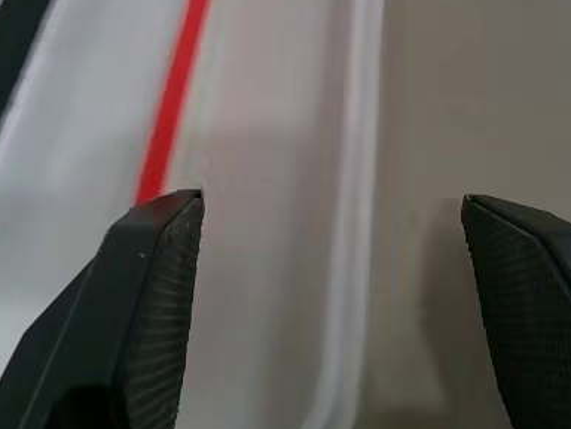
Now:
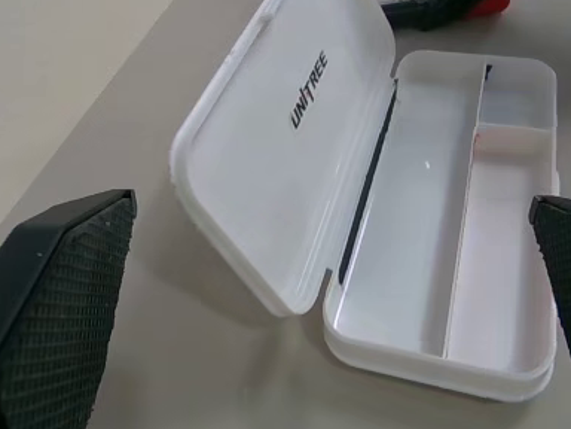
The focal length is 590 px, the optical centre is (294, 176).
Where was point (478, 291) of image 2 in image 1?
hidden
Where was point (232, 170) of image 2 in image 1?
out of view
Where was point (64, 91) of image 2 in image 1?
out of view
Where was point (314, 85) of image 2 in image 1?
out of view
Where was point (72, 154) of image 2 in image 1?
out of view
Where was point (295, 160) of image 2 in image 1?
out of view
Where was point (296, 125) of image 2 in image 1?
out of view
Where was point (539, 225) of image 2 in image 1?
on the gripper
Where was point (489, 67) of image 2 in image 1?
out of view
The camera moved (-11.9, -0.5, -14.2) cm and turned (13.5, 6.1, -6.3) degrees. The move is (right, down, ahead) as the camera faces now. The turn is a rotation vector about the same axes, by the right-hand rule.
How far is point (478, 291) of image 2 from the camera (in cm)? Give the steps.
Match in image 1: hidden, so can't triangulate
Estimated depth ≈ 24.3 cm
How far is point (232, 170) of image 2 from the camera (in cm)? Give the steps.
Match in image 1: out of view, so can't triangulate
Estimated depth ≈ 20.3 cm
